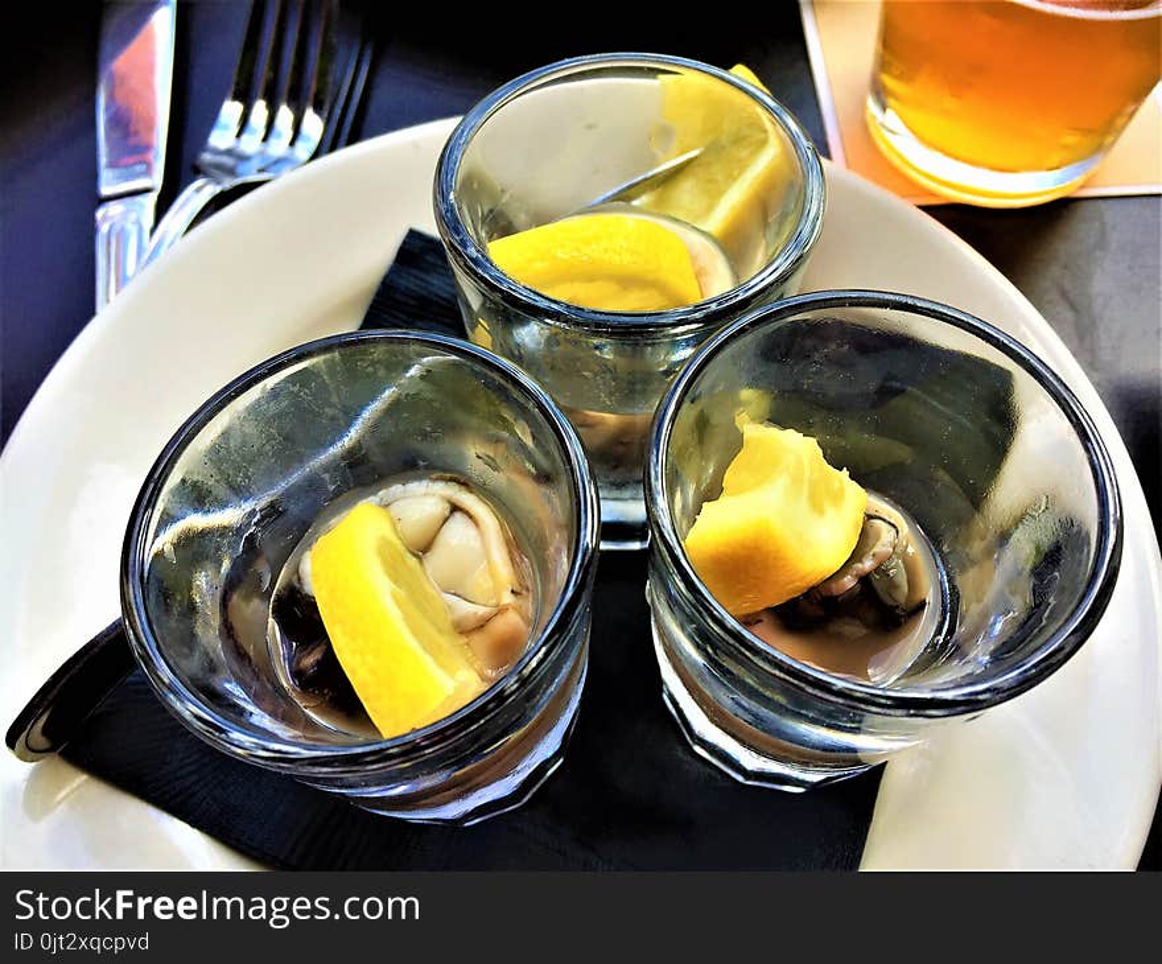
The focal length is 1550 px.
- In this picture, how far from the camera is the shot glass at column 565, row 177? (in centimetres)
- 28.1 centimeters.
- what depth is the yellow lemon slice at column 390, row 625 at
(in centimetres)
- 21.1 centimeters.
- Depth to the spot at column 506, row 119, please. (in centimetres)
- 26.5 centimeters.
